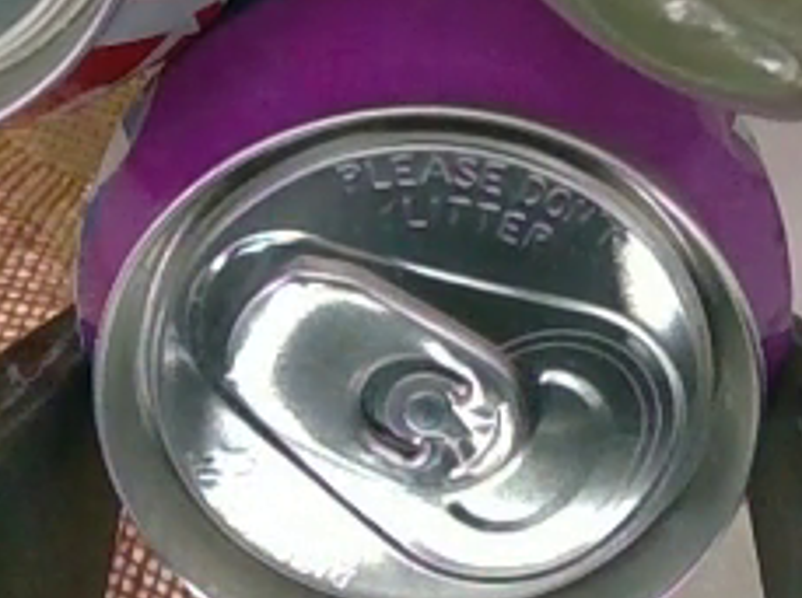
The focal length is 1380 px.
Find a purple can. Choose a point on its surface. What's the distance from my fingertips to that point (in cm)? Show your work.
Where the fingertips would meet: pixel (434, 338), depth ≈ 14.9 cm
Purple can: pixel (439, 288), depth ≈ 11.5 cm
Ahead = object depth - fingertip depth = 11.5 - 14.9 = -3.4 cm
Right of the fingertips ≈ 0.1 cm
Down from the fingertips ≈ -0.8 cm
Distance = √(ahead² + right² + down²) = √((-3.4)² + 0.1² + (-0.8)²) = 3.5 cm
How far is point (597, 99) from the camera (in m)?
0.113
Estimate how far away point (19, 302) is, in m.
0.171
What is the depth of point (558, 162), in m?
0.110
